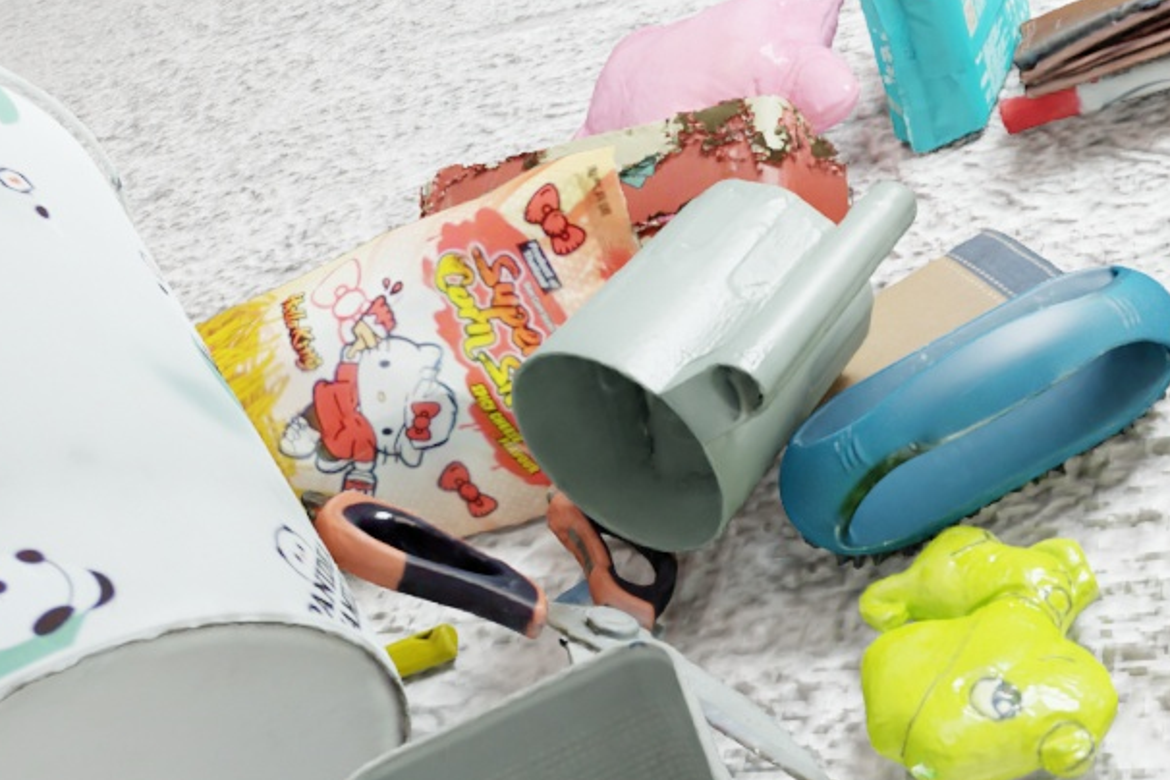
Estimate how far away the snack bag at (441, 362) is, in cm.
67.3
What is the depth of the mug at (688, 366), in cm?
57.6
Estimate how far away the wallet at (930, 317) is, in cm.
64.0
